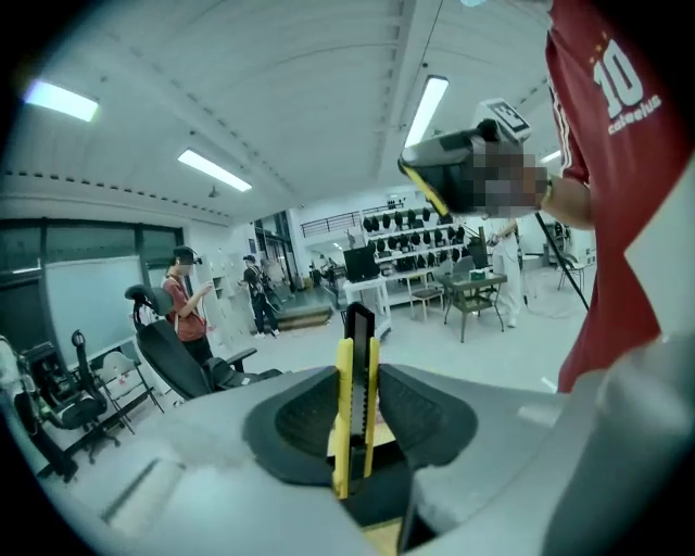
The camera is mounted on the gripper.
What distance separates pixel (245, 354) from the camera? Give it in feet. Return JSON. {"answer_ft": 3.0}
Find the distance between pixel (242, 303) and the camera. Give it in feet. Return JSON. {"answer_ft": 10.3}
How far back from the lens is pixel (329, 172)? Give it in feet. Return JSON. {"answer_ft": 9.1}
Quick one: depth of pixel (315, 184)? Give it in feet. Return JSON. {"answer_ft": 10.2}
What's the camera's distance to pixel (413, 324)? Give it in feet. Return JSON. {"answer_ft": 7.7}
